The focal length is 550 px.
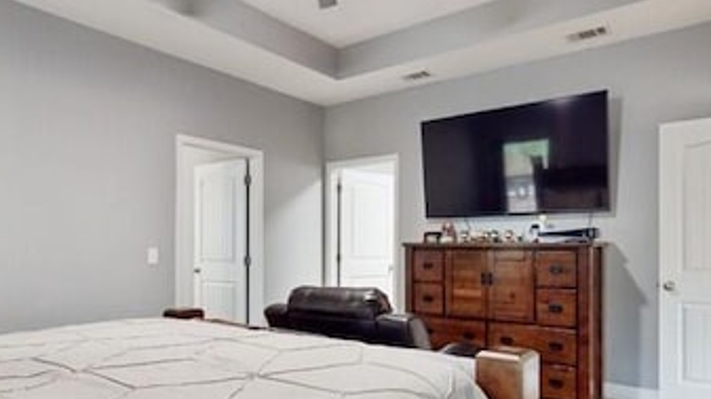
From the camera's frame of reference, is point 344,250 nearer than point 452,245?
No

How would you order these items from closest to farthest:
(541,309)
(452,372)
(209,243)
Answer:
(452,372), (541,309), (209,243)

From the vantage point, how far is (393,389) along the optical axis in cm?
145

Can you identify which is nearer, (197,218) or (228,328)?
(228,328)

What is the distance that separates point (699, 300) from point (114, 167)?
13.3 ft

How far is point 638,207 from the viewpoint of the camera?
3989 mm

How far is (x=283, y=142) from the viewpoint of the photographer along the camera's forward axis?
5.35 meters

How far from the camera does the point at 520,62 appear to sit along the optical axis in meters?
4.57

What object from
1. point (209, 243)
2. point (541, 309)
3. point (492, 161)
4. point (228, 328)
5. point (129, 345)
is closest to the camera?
point (129, 345)

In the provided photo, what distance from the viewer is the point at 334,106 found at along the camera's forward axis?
5773 millimetres

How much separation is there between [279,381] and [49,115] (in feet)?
9.57

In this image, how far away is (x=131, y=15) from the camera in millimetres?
3633

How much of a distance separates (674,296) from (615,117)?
1.36m

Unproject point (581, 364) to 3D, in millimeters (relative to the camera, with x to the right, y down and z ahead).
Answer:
(1513, 1114, 3609)

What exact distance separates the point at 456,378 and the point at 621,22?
3.15 m

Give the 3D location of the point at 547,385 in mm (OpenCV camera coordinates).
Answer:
(1347, 1314, 3762)

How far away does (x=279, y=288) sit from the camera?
5.22 metres

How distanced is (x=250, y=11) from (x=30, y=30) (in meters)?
1.45

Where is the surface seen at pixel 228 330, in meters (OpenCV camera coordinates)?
(-0.58, 0.61, 2.45)

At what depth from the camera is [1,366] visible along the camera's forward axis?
1.70 meters

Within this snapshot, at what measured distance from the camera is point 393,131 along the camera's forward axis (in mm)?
5306

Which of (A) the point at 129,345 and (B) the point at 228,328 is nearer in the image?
(A) the point at 129,345

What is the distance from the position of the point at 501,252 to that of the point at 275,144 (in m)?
2.39
